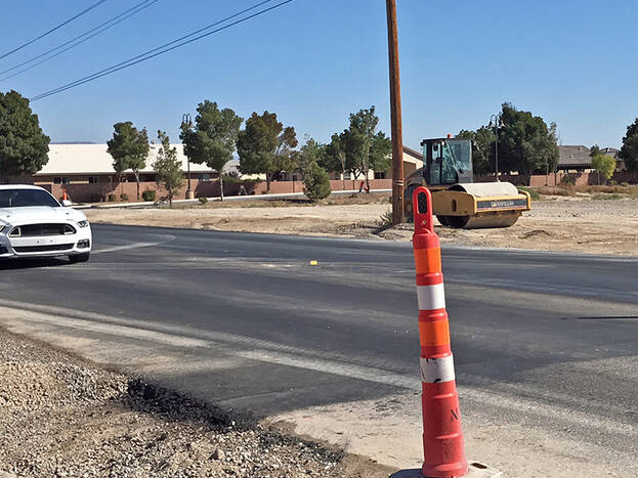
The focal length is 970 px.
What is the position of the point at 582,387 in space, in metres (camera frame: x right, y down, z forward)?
(1.78, 1.01, 6.45)

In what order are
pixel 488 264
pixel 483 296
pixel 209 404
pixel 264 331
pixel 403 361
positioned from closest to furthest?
1. pixel 209 404
2. pixel 403 361
3. pixel 264 331
4. pixel 483 296
5. pixel 488 264

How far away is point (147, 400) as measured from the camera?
6.80 meters

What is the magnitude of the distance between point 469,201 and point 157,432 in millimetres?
21976

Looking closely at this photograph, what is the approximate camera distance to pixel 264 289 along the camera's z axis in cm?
1325

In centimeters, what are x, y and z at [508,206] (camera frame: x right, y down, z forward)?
(544, -94, 2756)

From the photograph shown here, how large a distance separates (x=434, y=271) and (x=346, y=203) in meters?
61.2

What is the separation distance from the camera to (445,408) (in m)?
4.57

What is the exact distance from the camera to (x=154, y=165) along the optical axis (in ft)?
255

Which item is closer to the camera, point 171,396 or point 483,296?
point 171,396

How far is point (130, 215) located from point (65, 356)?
42.7 meters

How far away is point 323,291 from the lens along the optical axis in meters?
12.8

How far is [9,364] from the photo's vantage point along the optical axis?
7.65m

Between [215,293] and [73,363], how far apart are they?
193 inches

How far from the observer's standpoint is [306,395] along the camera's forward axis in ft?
21.7

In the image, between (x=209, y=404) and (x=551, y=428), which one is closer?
(x=551, y=428)

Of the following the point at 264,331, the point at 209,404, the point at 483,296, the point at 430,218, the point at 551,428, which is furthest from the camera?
the point at 483,296

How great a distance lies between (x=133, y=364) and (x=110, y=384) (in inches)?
29.9

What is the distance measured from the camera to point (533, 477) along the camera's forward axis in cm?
458

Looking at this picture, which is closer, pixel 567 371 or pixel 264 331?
pixel 567 371

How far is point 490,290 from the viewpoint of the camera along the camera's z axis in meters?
12.4

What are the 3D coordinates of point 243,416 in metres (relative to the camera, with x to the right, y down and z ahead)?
(-0.46, 1.09, 6.12)

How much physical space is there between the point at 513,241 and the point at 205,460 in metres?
21.0
